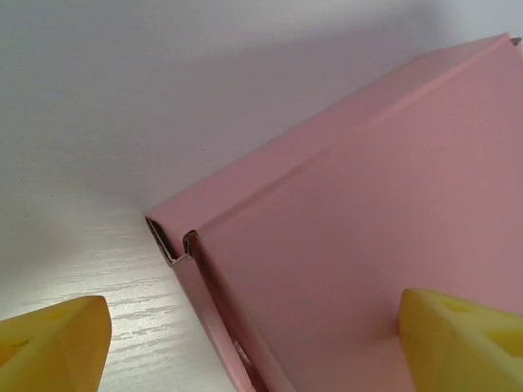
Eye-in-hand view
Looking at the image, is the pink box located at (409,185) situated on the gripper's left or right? right
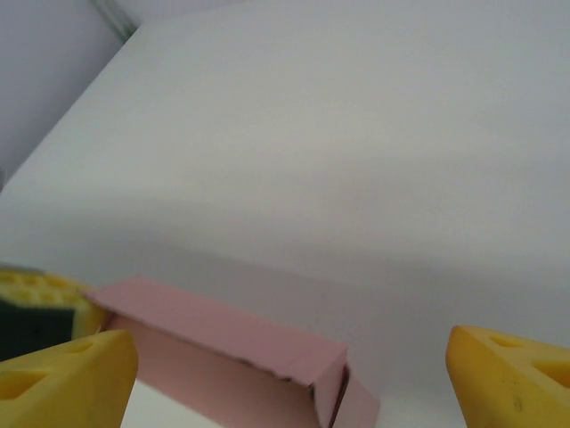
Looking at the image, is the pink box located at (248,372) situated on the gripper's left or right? left
